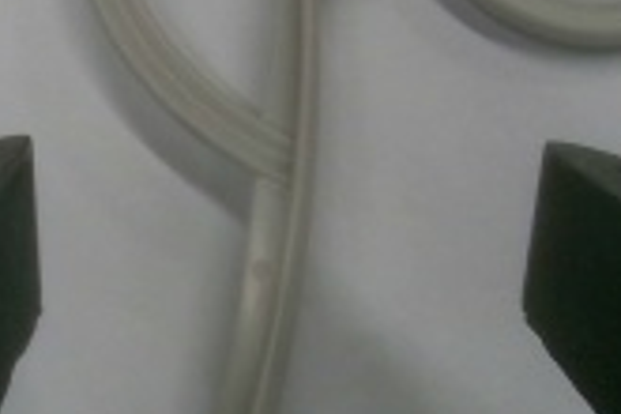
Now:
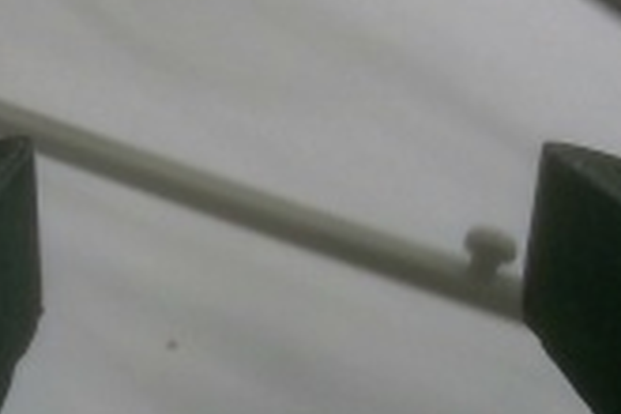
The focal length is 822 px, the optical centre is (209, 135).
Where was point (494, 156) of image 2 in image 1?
out of view
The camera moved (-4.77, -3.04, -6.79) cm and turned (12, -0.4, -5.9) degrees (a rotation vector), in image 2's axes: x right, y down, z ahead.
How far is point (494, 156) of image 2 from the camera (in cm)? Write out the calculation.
Match in image 1: out of view, so can't triangulate
Estimated depth ≈ 26.9 cm
